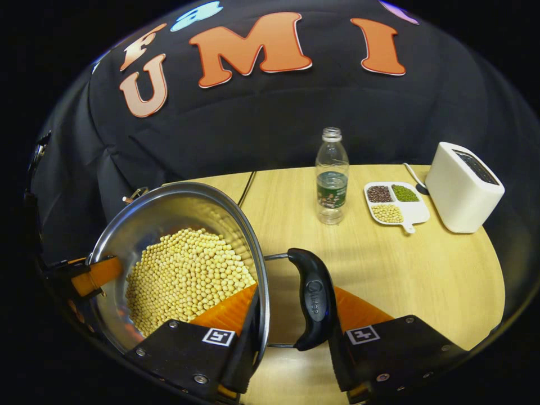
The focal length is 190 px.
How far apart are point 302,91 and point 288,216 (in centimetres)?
42.5

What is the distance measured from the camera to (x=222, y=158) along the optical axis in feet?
2.211

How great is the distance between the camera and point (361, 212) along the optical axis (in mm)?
396

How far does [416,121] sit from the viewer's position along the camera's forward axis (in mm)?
414

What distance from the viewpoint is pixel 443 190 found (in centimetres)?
29.1

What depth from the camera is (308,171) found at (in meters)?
0.585

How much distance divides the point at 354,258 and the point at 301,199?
23.2 centimetres

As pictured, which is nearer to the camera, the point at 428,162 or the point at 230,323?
the point at 230,323

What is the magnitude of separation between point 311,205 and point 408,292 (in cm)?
33.0

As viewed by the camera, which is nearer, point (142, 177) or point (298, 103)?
point (298, 103)

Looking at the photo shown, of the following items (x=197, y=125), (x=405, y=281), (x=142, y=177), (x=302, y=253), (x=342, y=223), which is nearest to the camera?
(x=302, y=253)

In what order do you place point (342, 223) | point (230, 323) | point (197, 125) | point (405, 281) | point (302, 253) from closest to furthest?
point (230, 323)
point (302, 253)
point (405, 281)
point (342, 223)
point (197, 125)

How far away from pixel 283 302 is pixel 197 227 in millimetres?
210

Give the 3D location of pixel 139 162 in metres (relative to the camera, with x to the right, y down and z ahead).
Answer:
(-0.682, -0.236, 0.734)

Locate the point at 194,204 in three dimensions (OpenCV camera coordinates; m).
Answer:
(-0.088, 0.002, 0.200)

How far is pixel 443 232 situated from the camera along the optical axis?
0.276 m

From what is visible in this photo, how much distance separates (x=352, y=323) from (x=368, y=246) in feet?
1.000

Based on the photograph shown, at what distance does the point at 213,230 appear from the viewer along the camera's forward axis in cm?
21.6

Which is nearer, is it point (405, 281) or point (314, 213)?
point (405, 281)

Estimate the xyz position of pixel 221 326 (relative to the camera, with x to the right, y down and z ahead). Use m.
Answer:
(-0.028, 0.074, 0.072)

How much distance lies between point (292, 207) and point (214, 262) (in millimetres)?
312

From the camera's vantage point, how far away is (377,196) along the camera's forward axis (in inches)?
16.05

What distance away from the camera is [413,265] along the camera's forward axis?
9.95 inches
